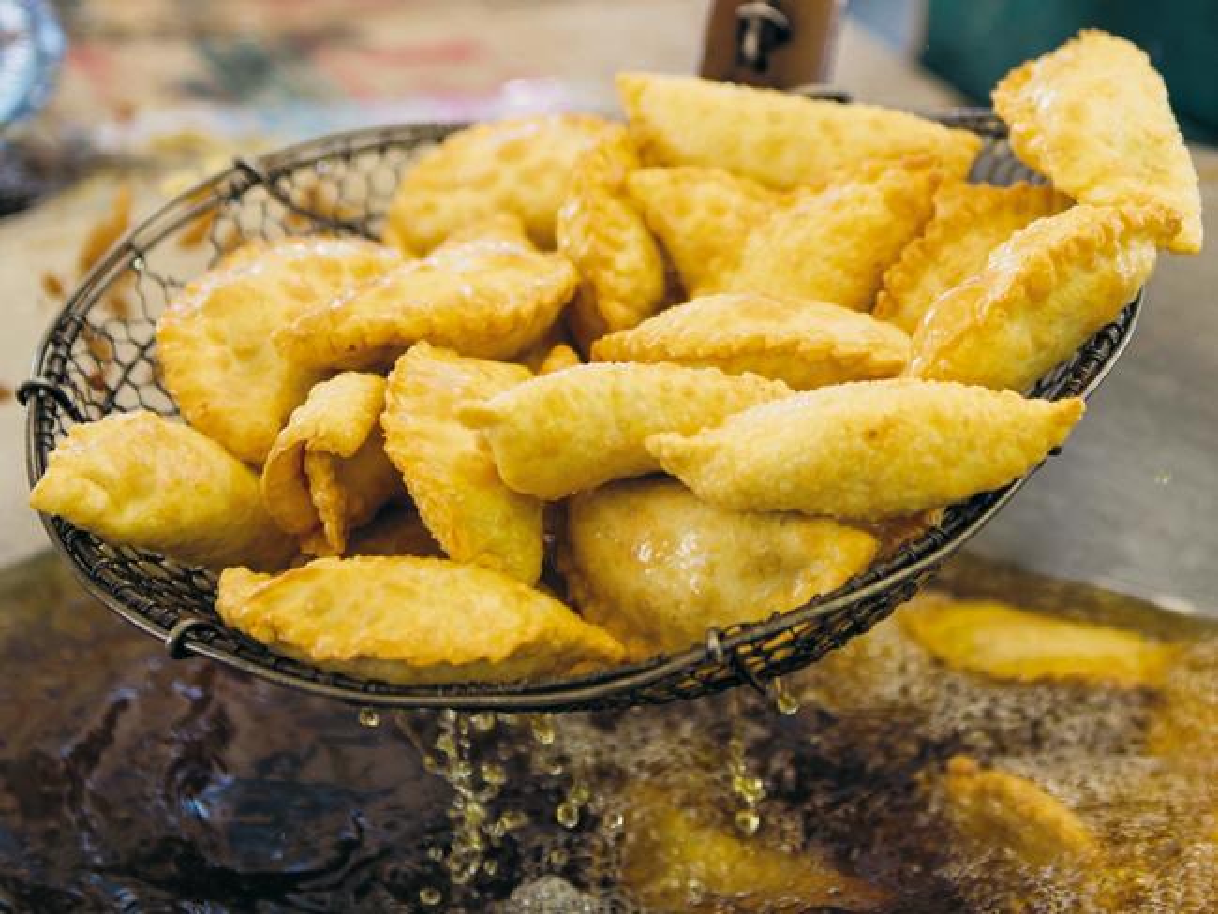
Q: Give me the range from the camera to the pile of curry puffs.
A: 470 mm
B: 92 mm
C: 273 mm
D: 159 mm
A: A
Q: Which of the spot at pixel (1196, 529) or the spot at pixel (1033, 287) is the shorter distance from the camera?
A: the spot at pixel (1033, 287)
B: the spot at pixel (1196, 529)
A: A
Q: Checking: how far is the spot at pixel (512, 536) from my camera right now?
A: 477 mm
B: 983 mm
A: A
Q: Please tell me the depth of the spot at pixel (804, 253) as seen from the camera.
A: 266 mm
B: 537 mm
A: B
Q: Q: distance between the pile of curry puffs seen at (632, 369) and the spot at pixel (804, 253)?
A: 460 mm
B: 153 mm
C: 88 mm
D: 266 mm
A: C
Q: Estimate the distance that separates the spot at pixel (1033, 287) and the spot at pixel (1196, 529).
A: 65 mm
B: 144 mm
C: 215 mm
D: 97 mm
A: C
